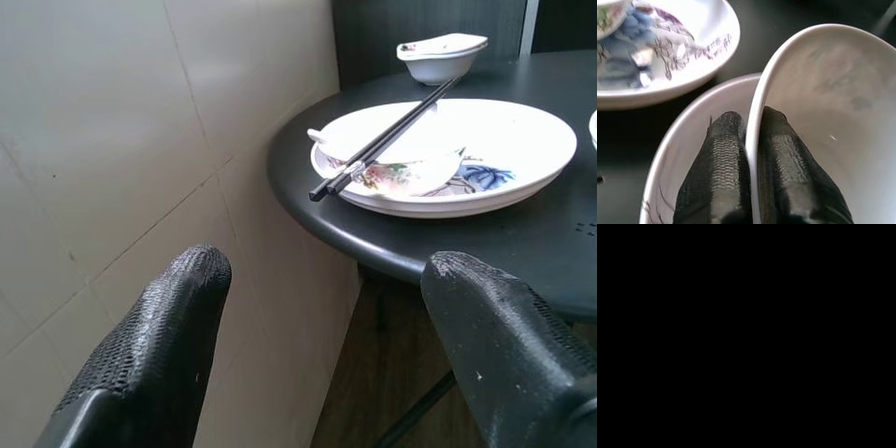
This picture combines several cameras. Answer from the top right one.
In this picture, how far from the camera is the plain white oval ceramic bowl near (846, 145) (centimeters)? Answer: Approx. 16.4 cm
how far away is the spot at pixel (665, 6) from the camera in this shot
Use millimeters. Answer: Approx. 276 mm
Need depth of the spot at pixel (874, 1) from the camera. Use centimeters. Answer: Approx. 59.4 cm
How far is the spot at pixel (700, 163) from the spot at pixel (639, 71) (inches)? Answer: Approx. 6.4 in
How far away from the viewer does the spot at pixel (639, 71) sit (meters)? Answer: Approx. 0.206 m
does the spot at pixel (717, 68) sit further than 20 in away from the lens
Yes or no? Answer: No
